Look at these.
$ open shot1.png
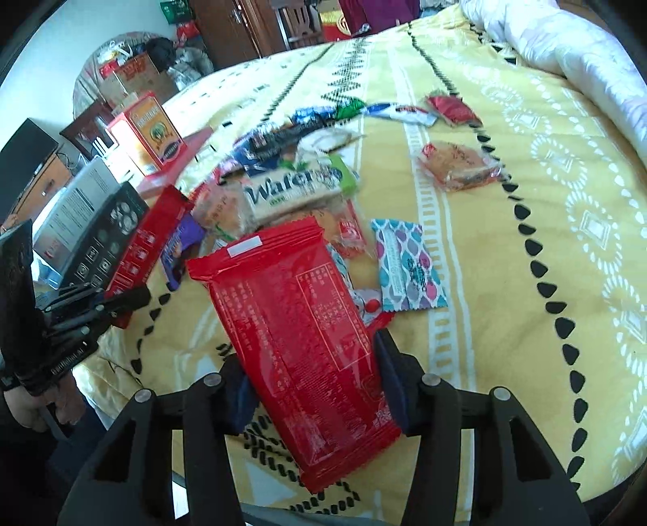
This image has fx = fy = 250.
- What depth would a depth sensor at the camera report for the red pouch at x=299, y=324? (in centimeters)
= 9.6
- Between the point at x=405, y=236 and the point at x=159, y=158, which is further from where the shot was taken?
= point at x=159, y=158
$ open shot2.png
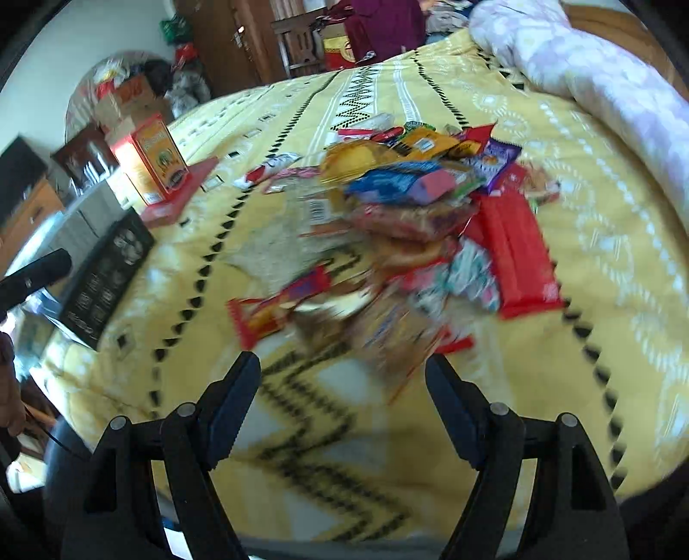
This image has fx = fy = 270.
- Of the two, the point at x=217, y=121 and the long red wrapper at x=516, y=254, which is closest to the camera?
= long red wrapper at x=516, y=254
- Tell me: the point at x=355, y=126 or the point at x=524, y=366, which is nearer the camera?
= point at x=524, y=366
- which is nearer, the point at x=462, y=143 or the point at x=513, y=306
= point at x=513, y=306
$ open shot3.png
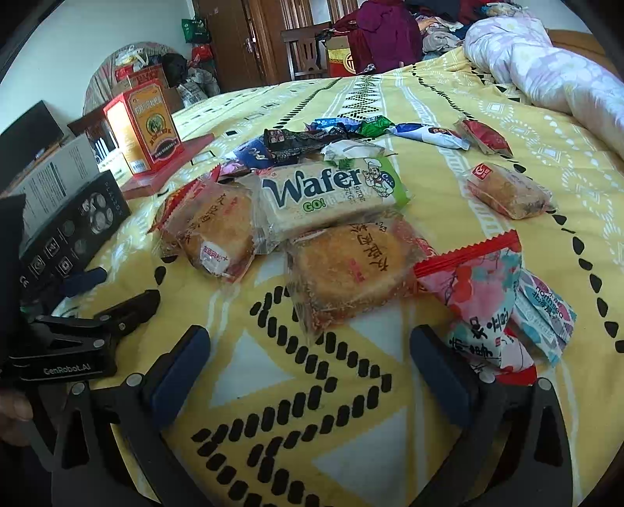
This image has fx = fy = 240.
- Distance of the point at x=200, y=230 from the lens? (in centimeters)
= 13.0
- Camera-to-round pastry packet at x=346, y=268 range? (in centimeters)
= 9.9
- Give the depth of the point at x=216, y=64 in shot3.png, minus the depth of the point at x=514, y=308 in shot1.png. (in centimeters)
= 169.1
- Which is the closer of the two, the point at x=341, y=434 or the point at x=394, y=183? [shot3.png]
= point at x=341, y=434
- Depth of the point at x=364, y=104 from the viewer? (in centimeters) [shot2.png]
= 46.6
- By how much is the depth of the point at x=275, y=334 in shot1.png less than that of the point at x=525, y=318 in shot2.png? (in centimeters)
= 5.8
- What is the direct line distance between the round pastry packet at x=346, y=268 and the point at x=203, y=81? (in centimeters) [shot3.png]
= 262.7
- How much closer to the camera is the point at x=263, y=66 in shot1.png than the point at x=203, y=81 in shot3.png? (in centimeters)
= 101.9
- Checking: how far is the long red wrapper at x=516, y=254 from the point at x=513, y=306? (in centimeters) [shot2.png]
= 4.1
